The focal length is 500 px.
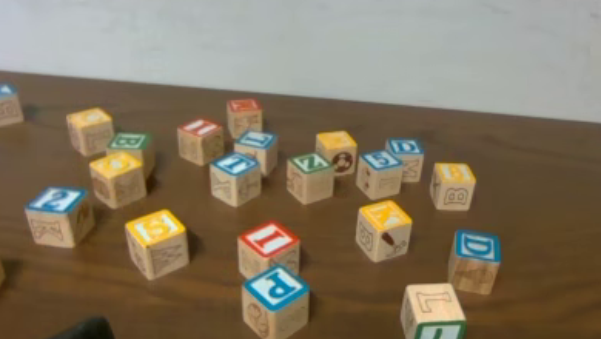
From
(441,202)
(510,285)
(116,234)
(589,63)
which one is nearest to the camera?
(510,285)

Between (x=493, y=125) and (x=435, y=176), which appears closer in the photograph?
(x=435, y=176)

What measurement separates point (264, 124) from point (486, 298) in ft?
1.02

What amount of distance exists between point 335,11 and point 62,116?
0.31m

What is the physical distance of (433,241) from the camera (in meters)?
0.39

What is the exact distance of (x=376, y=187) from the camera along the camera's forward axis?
0.43m

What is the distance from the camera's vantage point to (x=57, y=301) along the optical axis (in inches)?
12.94

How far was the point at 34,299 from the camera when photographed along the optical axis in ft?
1.08

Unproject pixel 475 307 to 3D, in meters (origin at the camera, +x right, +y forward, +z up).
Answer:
(0.120, 0.327, -0.094)

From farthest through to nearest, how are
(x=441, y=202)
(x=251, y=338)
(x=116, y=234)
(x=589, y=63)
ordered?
(x=589, y=63) → (x=441, y=202) → (x=116, y=234) → (x=251, y=338)

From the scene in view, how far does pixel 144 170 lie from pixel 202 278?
0.11 metres

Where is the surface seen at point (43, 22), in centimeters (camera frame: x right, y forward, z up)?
(-29.0, 61.3, 16.8)

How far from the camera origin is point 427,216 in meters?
0.42

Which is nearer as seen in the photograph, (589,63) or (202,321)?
(202,321)

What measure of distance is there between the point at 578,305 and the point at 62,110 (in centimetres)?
52.6

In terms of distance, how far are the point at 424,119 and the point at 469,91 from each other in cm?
7.5

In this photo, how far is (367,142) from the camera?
528 mm

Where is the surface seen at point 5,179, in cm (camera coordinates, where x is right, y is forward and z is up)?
(-24.1, 44.5, -0.9)

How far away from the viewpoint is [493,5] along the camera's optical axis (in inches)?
21.72

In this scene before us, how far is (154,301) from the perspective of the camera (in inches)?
12.96

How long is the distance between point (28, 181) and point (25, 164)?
29 mm

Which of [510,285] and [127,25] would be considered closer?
[510,285]

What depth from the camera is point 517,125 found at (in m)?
0.59
